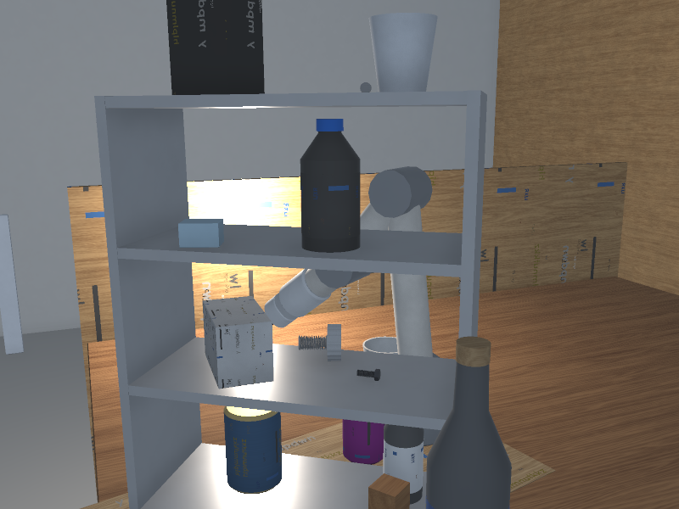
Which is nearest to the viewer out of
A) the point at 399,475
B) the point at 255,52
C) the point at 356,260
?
the point at 356,260

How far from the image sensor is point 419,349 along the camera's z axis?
97.5 cm

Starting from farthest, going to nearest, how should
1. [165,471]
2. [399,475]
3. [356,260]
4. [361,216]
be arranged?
1. [361,216]
2. [165,471]
3. [399,475]
4. [356,260]

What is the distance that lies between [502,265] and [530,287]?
0.417ft

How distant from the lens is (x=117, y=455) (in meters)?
0.969

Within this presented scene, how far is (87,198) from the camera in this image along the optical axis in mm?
1389

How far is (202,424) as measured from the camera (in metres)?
1.065

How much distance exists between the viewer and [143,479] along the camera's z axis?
0.819 m

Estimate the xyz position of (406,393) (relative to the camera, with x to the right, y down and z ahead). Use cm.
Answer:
(7.7, 16.0, 75.0)

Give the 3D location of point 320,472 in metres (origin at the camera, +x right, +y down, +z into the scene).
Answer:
(-0.026, 0.301, 0.897)

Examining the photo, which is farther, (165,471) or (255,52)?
(165,471)

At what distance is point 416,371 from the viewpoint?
813 millimetres

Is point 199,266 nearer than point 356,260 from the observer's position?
No

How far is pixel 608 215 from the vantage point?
194.3cm

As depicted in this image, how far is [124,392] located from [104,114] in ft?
1.068

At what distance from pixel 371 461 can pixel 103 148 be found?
556mm

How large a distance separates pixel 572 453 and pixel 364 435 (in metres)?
0.318

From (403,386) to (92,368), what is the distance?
0.785 metres

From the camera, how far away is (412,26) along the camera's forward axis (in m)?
0.670

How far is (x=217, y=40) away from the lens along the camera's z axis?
72.1 cm

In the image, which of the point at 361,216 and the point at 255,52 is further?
the point at 361,216

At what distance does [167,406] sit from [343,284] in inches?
11.92

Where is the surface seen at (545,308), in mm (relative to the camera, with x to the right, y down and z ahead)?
(532, 139, 1680)
